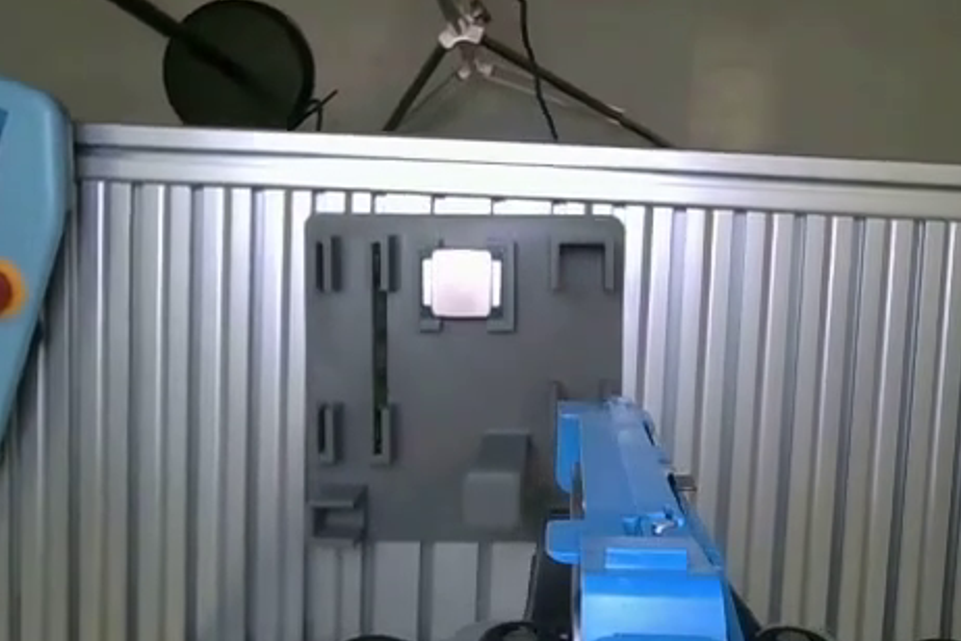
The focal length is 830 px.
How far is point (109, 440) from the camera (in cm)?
53.4
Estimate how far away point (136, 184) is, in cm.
54.0
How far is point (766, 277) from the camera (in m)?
0.556
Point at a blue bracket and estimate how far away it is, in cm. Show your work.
Position in the image: (658, 617)
Endpoints: (579, 616), (726, 589)
Apparent size = √((726 − 579)² + (616 − 589)²) = 149 px
Actual size ≈ 2.1 cm
Depth = focal length × actual size / apparent size = 830 × 2.1 / 149 = 11.7 cm
